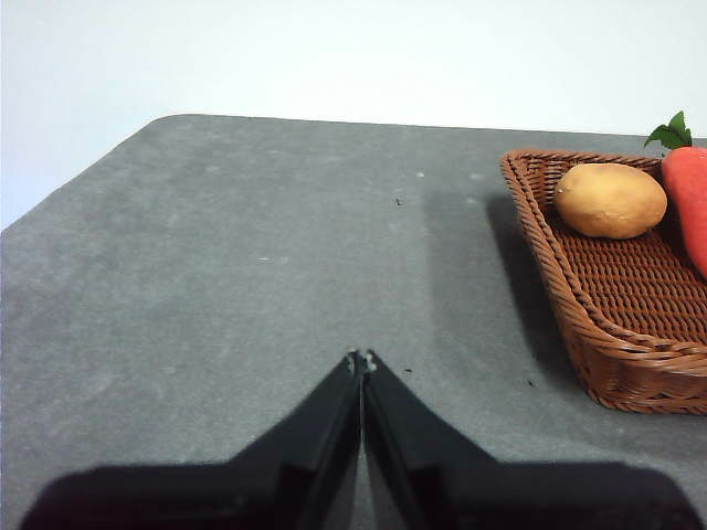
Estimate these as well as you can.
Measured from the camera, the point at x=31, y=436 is 248 millimetres away.
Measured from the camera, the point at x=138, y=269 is 377 millimetres away.
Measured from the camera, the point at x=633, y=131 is 742 millimetres away.
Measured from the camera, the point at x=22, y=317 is 325 millimetres away.
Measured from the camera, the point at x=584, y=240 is 425 millimetres away.
